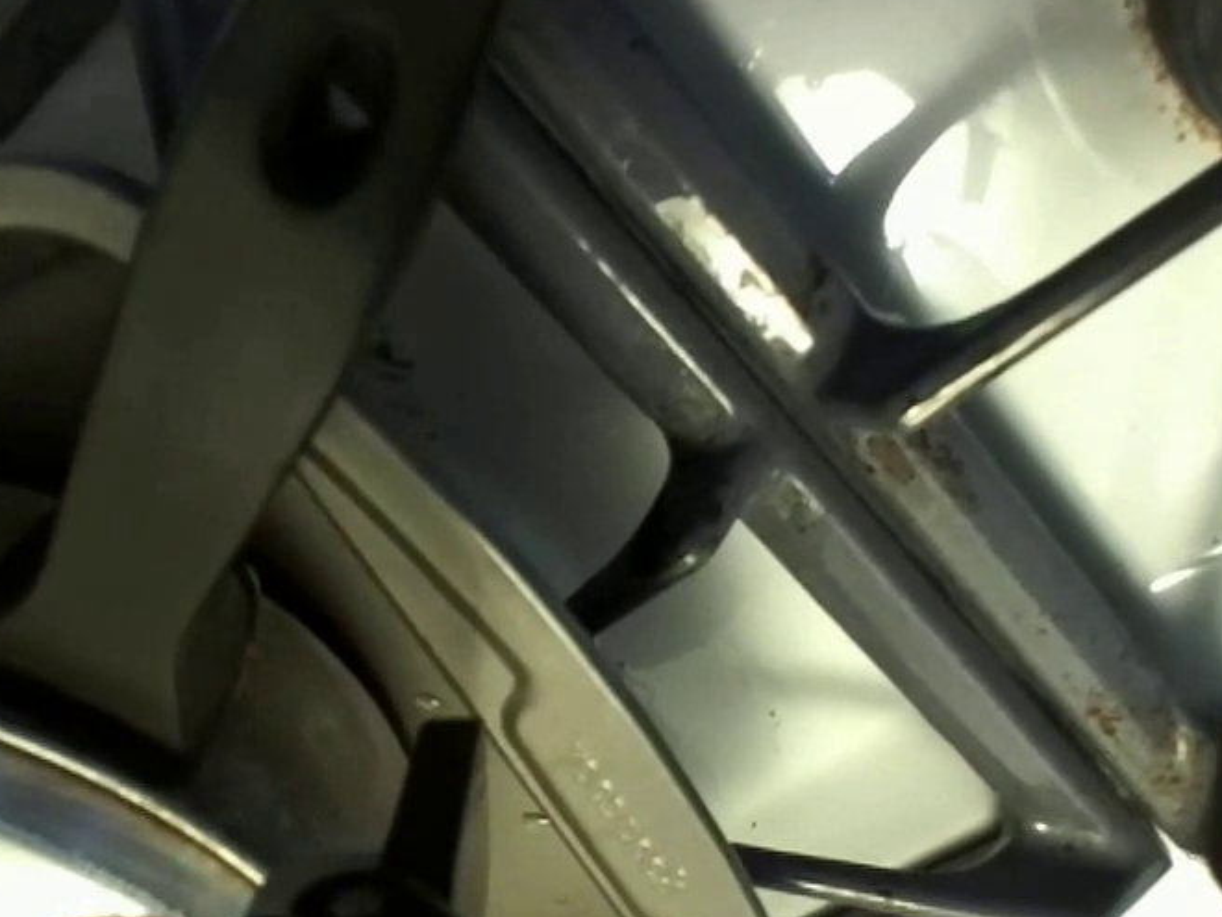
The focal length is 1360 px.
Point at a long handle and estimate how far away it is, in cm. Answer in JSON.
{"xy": [326, 106], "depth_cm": 11.6}
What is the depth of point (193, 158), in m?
0.117
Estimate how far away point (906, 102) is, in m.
0.214
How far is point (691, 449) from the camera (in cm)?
22.8
